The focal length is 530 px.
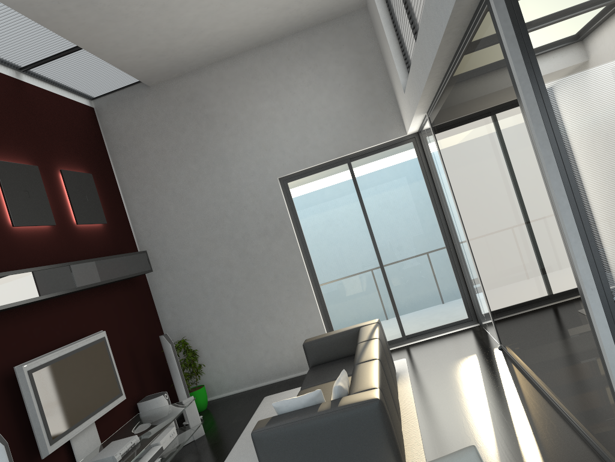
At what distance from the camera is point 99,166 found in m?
7.30

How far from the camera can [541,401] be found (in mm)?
4215

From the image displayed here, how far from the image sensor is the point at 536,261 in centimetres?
330

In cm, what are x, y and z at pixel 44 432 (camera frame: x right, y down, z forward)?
(-223, 171, 451)

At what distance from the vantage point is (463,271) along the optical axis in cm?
705

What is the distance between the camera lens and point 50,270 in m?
5.09

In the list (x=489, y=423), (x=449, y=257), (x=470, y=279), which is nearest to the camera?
(x=489, y=423)

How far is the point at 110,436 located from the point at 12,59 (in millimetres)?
4237

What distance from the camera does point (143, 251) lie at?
7.11 meters

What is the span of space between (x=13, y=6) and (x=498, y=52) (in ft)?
13.7

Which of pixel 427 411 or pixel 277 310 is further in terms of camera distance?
pixel 277 310

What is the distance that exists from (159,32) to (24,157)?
6.64ft

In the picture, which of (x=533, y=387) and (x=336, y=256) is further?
(x=336, y=256)

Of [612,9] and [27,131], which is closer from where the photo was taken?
[612,9]

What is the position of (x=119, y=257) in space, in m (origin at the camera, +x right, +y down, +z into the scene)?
(-2.27, 0.32, 6.45)

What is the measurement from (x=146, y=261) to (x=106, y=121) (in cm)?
220

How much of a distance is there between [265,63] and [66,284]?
3945mm

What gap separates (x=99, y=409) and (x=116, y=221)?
281cm

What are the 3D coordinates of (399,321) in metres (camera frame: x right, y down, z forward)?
(1.26, 1.24, 7.30)

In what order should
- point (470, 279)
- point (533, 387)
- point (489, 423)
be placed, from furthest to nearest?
point (470, 279)
point (533, 387)
point (489, 423)

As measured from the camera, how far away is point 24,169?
5585 millimetres

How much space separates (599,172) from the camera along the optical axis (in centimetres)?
255

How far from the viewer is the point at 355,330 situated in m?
5.96
